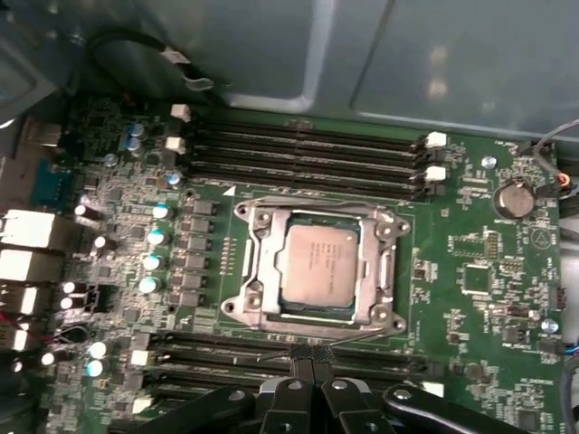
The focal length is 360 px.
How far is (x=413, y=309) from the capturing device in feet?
0.66

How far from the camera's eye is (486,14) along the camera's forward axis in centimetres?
13.3

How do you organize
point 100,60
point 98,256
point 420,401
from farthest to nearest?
point 98,256
point 100,60
point 420,401

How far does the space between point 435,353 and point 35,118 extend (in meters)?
0.25

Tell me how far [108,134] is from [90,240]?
65 millimetres

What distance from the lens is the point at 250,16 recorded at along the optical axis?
0.15 metres

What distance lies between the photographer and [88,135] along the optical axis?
0.704ft

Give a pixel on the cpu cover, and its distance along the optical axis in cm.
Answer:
(255, 262), 19.9 cm

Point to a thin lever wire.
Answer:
(348,340)

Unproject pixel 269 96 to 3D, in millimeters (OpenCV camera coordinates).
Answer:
(-12, -75, 215)

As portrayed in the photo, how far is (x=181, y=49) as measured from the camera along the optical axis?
0.18m

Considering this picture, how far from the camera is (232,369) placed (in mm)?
190

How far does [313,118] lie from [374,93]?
4.2 cm

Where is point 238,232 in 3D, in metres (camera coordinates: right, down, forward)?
(-0.029, 0.007, 0.206)

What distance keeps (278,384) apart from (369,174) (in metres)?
0.14

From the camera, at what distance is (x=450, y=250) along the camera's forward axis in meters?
0.21

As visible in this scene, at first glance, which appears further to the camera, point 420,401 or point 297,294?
point 297,294

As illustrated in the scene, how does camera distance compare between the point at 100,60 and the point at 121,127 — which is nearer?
the point at 100,60

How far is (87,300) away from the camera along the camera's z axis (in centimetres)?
18.6
